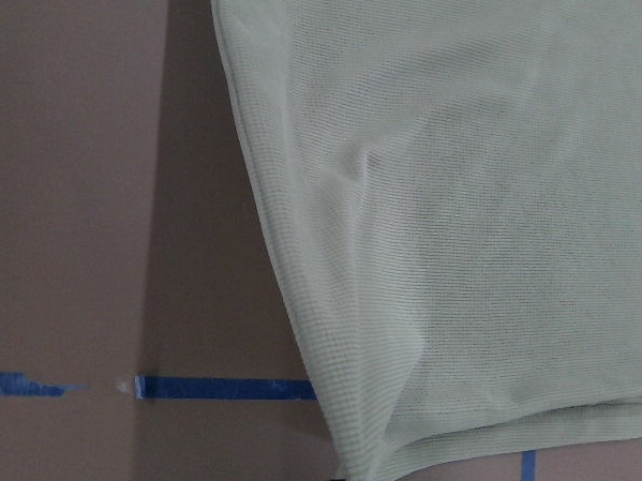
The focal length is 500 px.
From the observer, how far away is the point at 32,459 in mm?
216

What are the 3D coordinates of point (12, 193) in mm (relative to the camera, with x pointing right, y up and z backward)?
(-137, 21, -221)

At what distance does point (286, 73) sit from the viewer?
25.6 cm

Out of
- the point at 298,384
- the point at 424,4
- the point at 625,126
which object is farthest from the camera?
the point at 625,126

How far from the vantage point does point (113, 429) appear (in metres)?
0.227

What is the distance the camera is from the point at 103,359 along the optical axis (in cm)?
22.8

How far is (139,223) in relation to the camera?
0.777 ft

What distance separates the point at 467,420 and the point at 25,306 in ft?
0.757

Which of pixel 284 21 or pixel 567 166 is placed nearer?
pixel 284 21

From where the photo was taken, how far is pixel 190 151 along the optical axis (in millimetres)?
246

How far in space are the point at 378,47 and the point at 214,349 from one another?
0.184 metres

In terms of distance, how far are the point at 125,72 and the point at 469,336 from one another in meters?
0.227

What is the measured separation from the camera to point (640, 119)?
343mm

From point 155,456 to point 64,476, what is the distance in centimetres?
3.9

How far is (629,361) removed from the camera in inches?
12.54

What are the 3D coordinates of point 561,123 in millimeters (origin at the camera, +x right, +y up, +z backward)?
(152, 74, -317)

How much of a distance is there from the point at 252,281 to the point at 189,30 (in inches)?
5.09

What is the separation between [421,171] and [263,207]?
0.413ft

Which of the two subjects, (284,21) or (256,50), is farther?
(284,21)

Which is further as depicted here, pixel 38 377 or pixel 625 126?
pixel 625 126

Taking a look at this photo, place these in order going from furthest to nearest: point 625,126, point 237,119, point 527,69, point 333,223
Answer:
1. point 625,126
2. point 527,69
3. point 333,223
4. point 237,119

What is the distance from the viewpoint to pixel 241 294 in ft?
0.816

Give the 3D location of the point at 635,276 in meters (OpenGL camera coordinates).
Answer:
(0.207, -0.024, -0.327)
